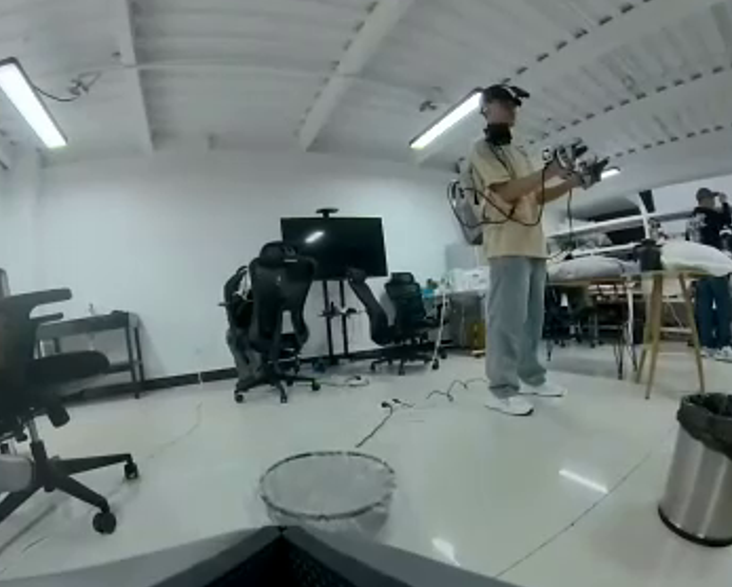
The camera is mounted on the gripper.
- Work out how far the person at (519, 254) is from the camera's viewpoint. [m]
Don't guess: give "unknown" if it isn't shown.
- 1.64 m
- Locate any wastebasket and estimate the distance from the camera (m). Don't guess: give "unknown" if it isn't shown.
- (330, 486), 0.51 m
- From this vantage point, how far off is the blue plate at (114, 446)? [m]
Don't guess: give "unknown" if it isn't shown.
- unknown
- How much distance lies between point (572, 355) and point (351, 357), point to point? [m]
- 2.50 m
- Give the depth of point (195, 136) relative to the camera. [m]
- 3.45 m
